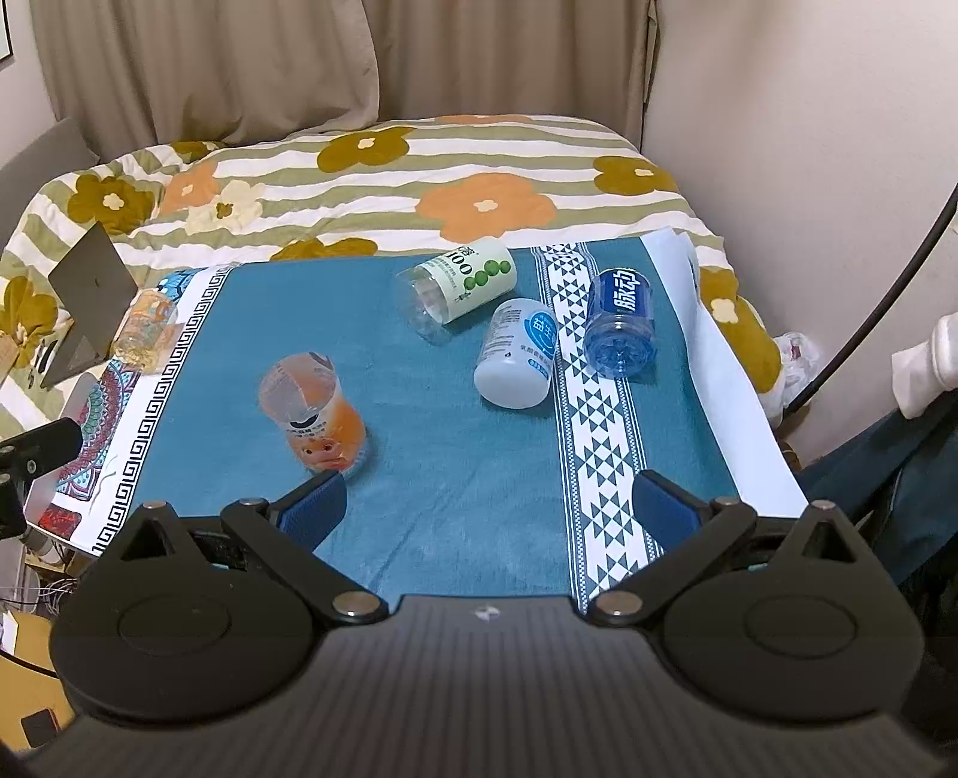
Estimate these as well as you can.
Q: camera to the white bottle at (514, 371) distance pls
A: 13.1in
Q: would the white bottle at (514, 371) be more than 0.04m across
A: yes
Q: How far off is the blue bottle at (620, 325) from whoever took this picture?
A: 14.1in
